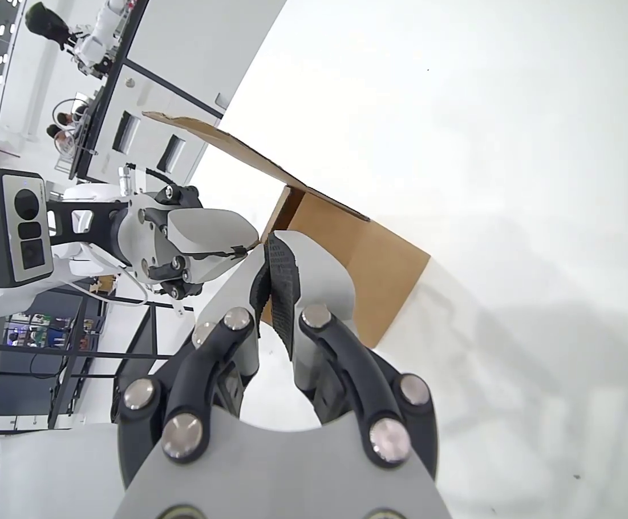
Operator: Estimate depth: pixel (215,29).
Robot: About 65.1 cm.
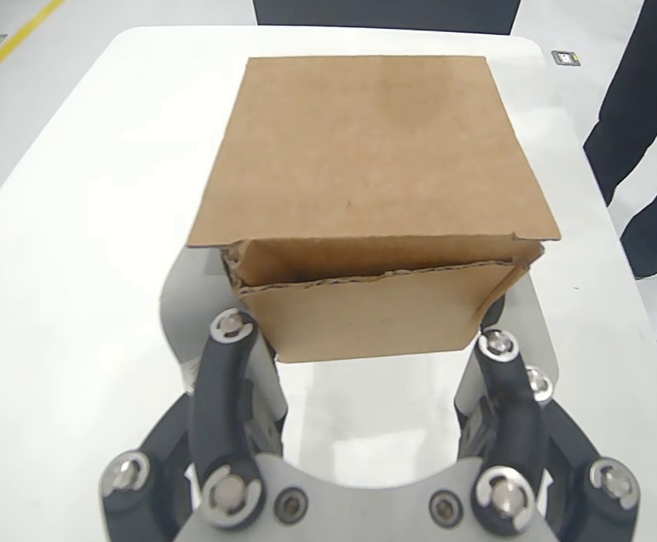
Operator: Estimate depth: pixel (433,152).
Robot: About 9.5 cm.
